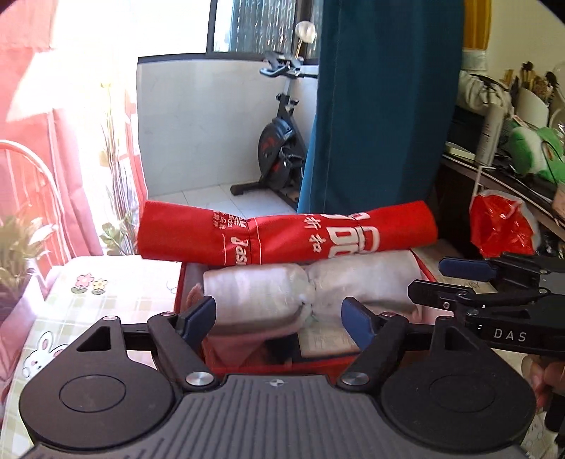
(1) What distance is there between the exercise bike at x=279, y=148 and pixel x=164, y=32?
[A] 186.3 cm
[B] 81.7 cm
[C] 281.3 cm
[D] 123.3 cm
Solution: D
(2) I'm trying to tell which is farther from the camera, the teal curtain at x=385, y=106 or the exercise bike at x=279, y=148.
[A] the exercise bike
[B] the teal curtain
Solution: A
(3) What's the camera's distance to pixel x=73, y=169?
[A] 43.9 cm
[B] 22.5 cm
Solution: A
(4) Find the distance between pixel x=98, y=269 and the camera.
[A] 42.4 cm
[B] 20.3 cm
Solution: A
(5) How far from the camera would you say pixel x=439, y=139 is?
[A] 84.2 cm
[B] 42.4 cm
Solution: B
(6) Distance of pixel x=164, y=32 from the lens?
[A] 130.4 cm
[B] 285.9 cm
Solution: A
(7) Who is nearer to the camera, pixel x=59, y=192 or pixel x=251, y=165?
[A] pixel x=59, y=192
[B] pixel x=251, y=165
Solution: A
